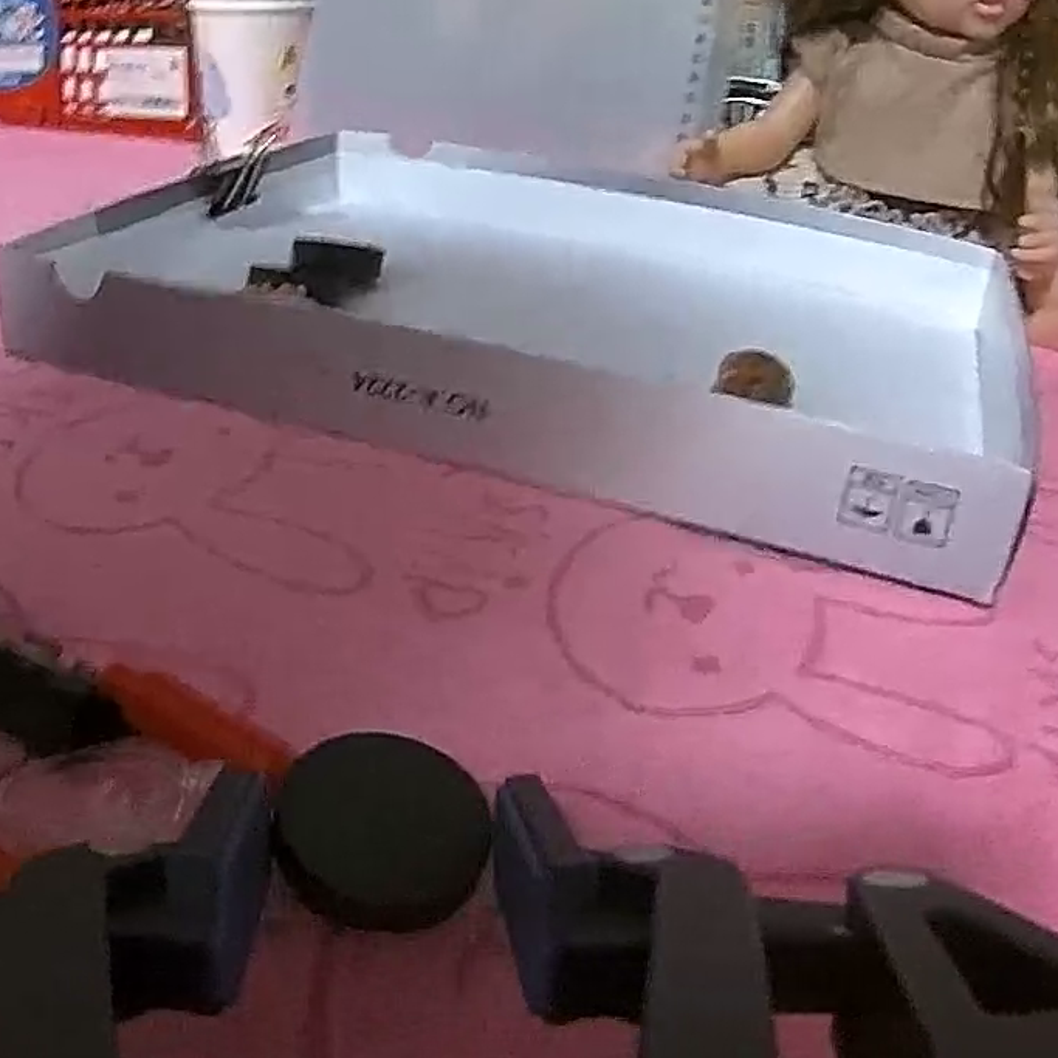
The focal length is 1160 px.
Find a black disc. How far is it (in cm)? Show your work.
Position in the image: (378, 829)
Edge pixels: (382, 733), (382, 930)
Size in the image = 930 - 733 = 197 px
Physical size ~ 2.6 cm
Depth = focal length * physical size / size in the image = 1160 * 2.6 / 197 = 15.3 cm
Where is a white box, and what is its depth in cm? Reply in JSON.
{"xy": [920, 465], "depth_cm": 23.6}
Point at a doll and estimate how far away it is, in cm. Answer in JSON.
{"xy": [964, 87], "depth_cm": 42.6}
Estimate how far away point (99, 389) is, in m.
0.327
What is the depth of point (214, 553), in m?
0.254
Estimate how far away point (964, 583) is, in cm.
24.3
